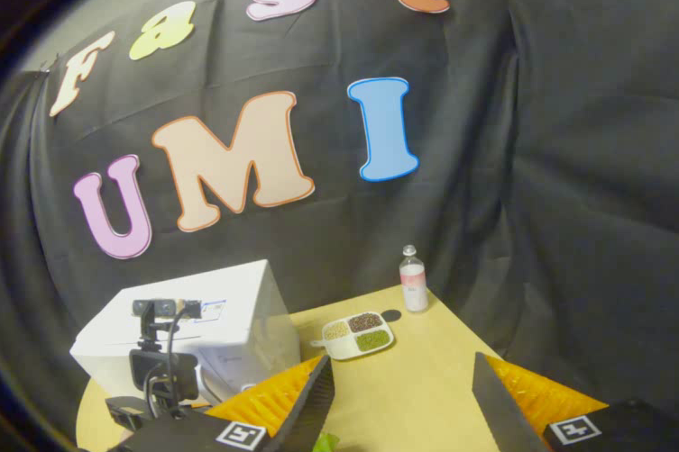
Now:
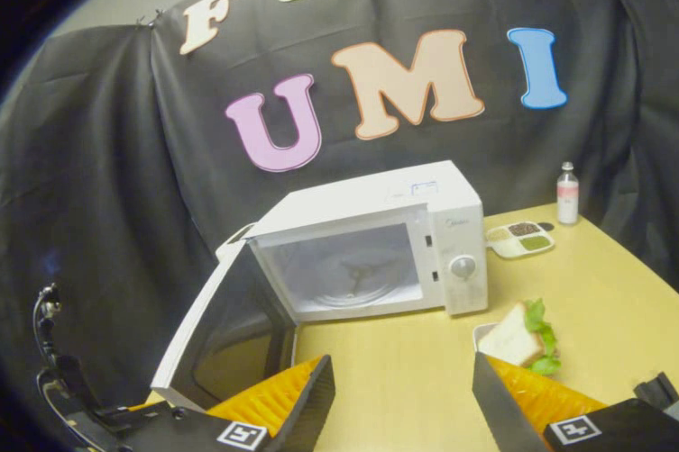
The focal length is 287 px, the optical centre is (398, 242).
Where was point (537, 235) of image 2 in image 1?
[378, 329]
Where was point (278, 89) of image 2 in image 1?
[110, 170]
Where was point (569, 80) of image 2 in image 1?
[423, 139]
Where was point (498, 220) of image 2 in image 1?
[341, 309]
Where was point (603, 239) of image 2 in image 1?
[454, 326]
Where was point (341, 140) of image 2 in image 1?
[169, 231]
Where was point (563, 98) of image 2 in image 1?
[413, 163]
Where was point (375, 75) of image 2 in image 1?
[193, 156]
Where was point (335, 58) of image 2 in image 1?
[156, 138]
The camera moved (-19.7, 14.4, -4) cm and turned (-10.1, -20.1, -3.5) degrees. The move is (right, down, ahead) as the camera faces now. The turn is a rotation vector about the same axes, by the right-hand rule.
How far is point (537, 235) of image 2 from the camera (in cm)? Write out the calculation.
Match in image 1: (378, 329)
Lens distortion: too large to triangulate
Estimated depth ~ 69.6 cm
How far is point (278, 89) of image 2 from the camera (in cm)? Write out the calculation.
Match in image 1: (110, 170)
Lens distortion: too large to triangulate
Estimated depth ~ 65.6 cm
